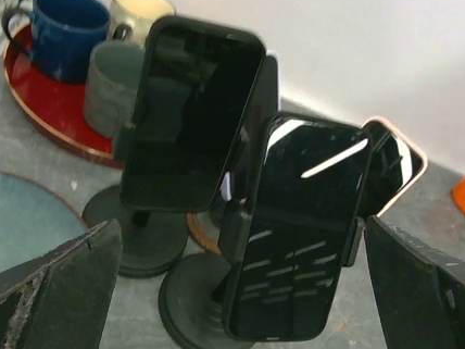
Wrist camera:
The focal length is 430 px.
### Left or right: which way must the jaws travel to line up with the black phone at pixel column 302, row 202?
right

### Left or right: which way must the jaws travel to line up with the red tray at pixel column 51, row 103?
left

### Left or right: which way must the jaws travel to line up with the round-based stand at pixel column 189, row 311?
left

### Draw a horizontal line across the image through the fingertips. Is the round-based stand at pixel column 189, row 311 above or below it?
below

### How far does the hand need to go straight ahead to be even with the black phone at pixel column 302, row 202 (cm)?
7.5 cm

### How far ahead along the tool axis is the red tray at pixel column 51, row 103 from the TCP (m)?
0.316 m

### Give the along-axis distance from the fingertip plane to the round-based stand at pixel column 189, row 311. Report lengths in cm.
7.7 cm

